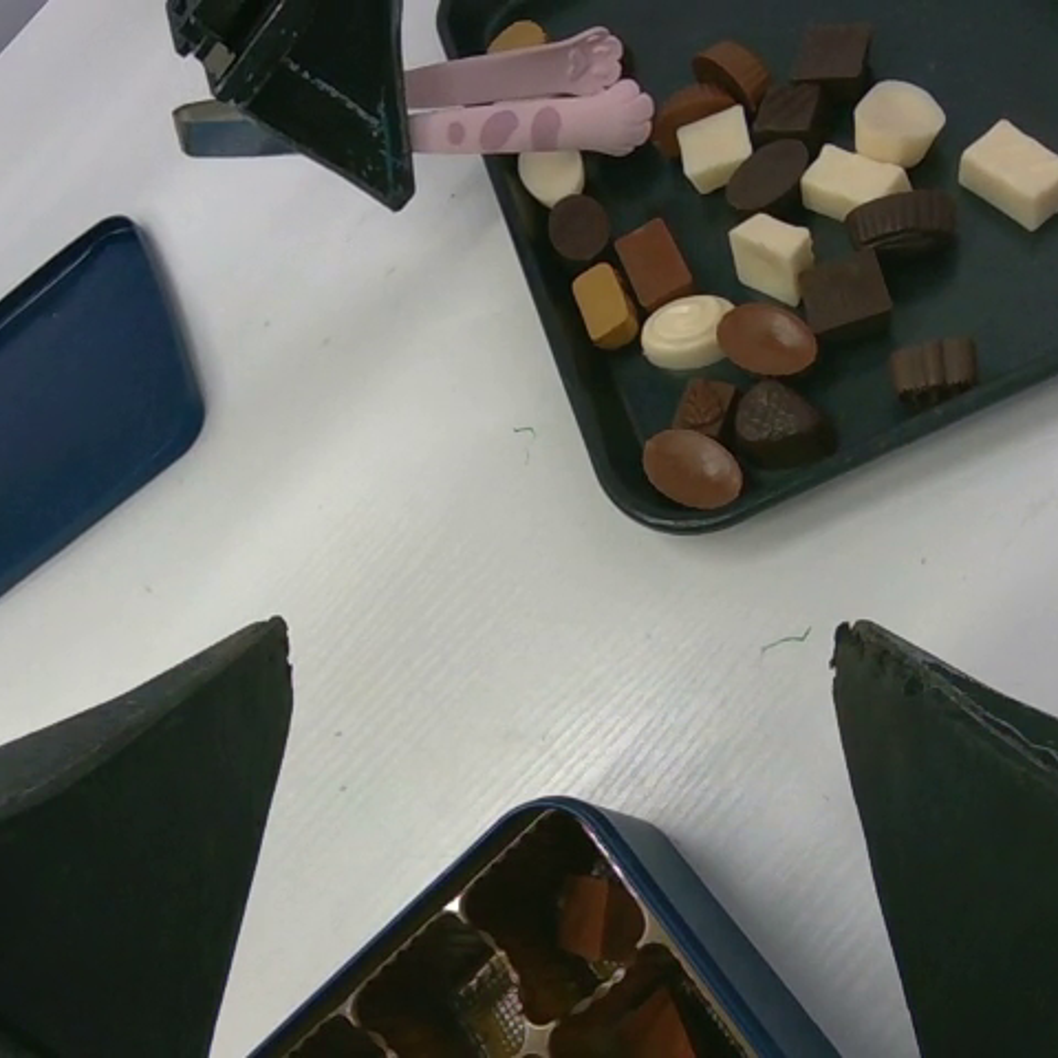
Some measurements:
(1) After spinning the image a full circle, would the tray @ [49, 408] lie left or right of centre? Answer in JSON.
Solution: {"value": "left"}
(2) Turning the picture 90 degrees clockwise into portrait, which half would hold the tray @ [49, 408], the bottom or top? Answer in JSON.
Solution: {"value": "top"}
